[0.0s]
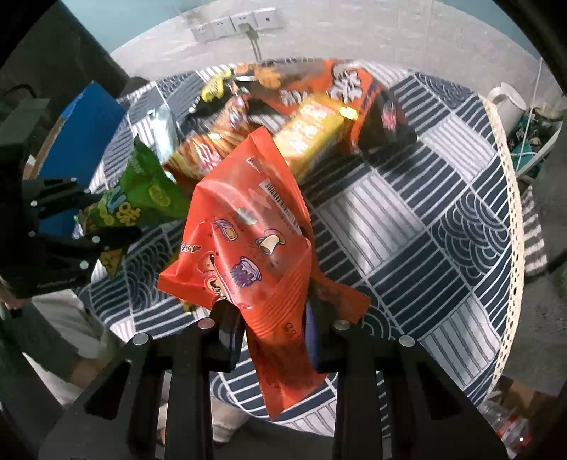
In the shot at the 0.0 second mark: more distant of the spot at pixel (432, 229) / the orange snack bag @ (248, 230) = spot at pixel (432, 229)
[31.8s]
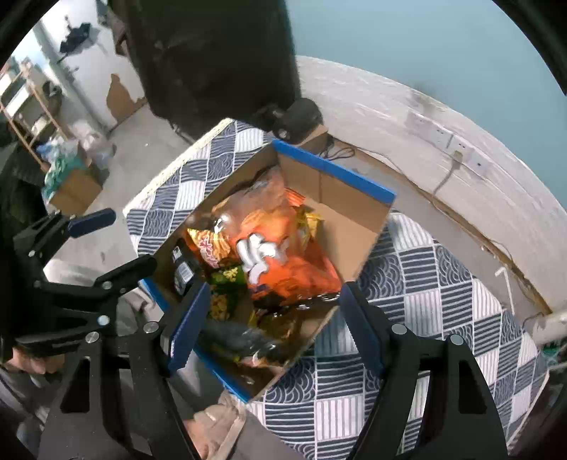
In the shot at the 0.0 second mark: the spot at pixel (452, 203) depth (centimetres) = 15.3
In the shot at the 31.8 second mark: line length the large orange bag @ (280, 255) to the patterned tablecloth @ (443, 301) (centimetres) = 29.5
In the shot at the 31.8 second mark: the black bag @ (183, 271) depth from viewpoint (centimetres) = 25.3
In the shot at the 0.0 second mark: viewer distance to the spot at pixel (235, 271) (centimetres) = 8.7
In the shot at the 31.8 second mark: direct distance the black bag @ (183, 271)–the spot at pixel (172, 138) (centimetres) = 135.3
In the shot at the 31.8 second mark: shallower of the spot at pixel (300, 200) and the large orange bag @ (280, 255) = large orange bag @ (280, 255)
